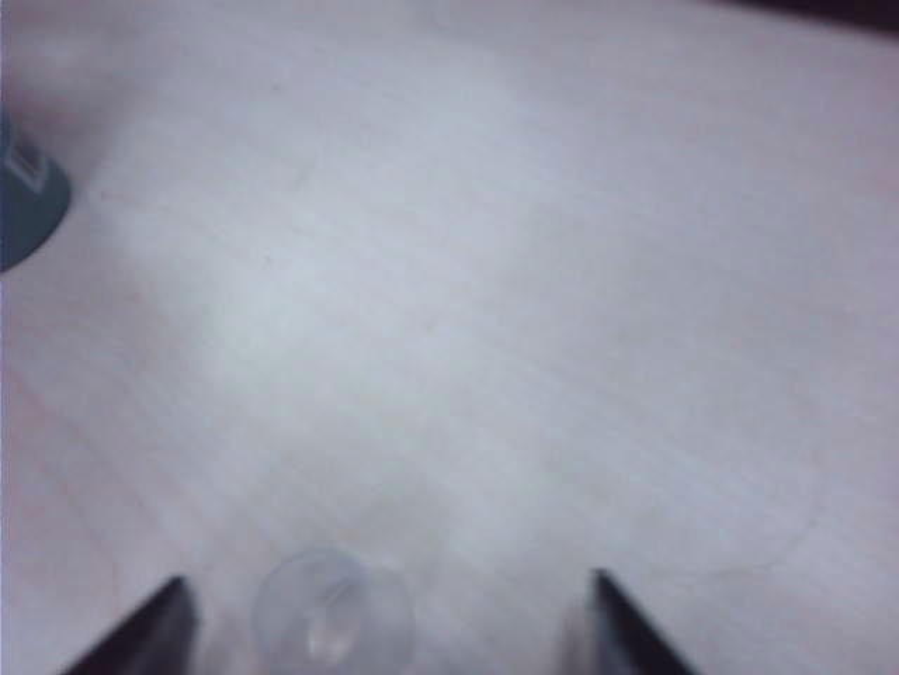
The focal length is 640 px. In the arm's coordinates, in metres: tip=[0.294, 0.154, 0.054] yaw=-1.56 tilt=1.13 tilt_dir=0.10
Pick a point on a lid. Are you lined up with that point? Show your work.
Lid: at (333, 625)
Going straight down, the gripper lands at: (439, 619)
Error right in the picture ~ -0.021 m
Error up in the picture ~ -0.001 m
Picture right, in the arm's axes = (cos(yaw), sin(yaw)) = (cos(-1.56), sin(-1.56)) = (0.011, -1.000)
Picture up, in the arm's axes = (-sin(yaw), cos(yaw)) = (1.000, 0.011)
Move = error right * picture right + error up * picture up = -0.021 * (0.011, -1.000) + (-0.001) * (1.000, 0.011) = (-0.001, 0.021) m
New position = tip + move = (0.294, 0.154) + (-0.001, 0.021) = (0.293, 0.175) m
Distance to move = sqrt((-0.001)**2 + 0.021**2) = 0.021 m
Lined up (within 0.02 m)? 0.021 >= 0.02, so no
